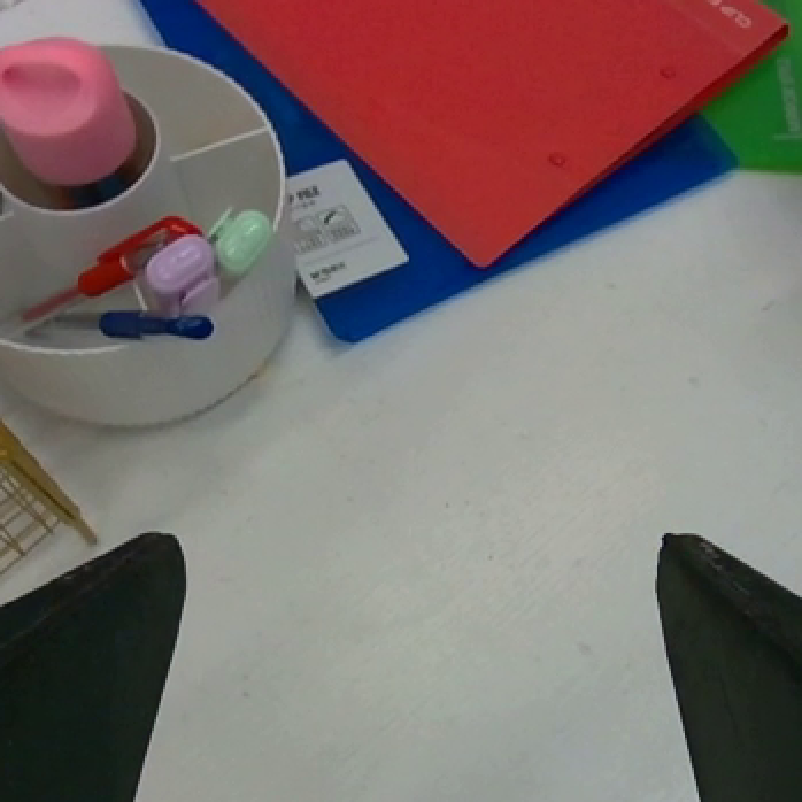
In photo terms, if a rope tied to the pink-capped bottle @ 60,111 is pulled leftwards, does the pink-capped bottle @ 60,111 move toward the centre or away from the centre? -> Away from the centre.
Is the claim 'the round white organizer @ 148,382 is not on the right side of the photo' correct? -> Yes.
